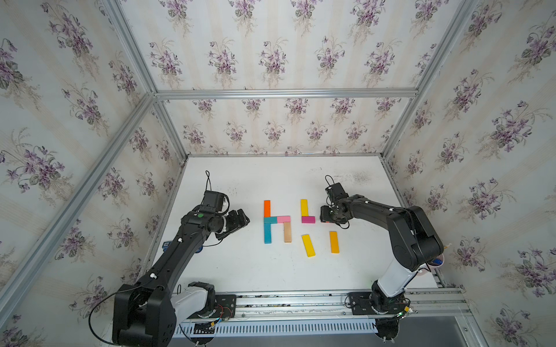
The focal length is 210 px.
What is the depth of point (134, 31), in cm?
78.1
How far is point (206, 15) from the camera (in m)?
0.756
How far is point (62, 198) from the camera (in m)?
0.569
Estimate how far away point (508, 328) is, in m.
0.625
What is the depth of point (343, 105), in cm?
104.9
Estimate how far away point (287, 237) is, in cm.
90.6
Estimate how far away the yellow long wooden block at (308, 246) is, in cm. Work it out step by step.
Physical size ~ 9.6 cm
Edge pixels: (304, 234), (311, 257)
Apparent size = sqrt((311 - 304)**2 + (257 - 234)**2) = 24 px
Depth = focal length * physical size / apparent size = 210 * 9.6 / 24 = 84.0 cm
